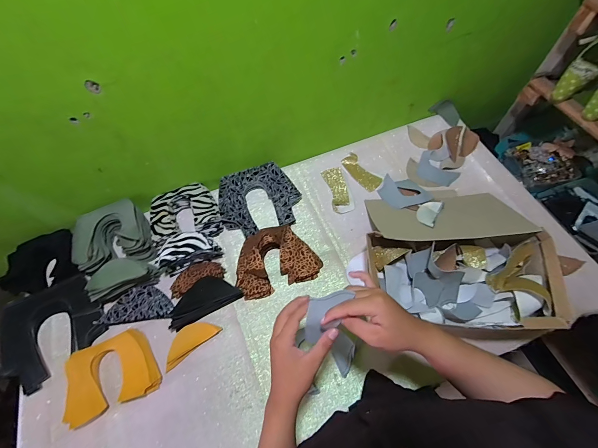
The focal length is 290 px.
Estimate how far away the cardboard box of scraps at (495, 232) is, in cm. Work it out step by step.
Endpoints: (369, 221), (564, 280)
Physical span ≈ 43.0 cm
Span in the image = sqrt((564 - 369)^2 + (280 - 221)^2) = 204 px
Depth = focal length * physical span / span in the image = 290 * 43.0 / 204 = 61.1 cm
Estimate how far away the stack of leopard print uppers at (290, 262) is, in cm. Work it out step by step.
Endpoints: (236, 285), (316, 254)
Physical span ≈ 19.4 cm
Span in the image = sqrt((316 - 236)^2 + (285 - 254)^2) = 86 px
Depth = focal length * physical span / span in the image = 290 * 19.4 / 86 = 65.4 cm
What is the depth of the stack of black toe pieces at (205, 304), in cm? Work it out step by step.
Endpoints: (169, 328), (240, 290)
Physical span ≈ 16.9 cm
Span in the image = sqrt((240 - 169)^2 + (328 - 290)^2) = 81 px
Depth = focal length * physical span / span in the image = 290 * 16.9 / 81 = 60.5 cm
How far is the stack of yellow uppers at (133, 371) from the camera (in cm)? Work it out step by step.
Endpoints: (62, 418), (160, 371)
Physical span ≈ 20.6 cm
Span in the image = sqrt((160 - 62)^2 + (418 - 371)^2) = 109 px
Depth = focal length * physical span / span in the image = 290 * 20.6 / 109 = 54.8 cm
